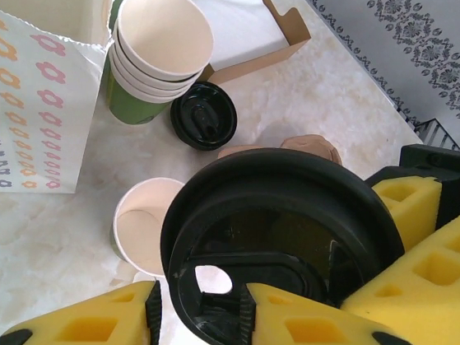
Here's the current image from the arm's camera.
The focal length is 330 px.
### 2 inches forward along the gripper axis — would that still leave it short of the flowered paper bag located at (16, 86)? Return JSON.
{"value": true}

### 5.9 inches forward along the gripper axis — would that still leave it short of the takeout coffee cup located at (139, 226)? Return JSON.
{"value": true}

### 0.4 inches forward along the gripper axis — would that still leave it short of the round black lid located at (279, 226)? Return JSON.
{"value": true}

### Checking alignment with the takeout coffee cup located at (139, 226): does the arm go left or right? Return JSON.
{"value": "left"}

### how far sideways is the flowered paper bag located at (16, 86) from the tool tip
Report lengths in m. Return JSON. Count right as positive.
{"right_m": -0.099}

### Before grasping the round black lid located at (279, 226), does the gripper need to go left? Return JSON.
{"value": false}

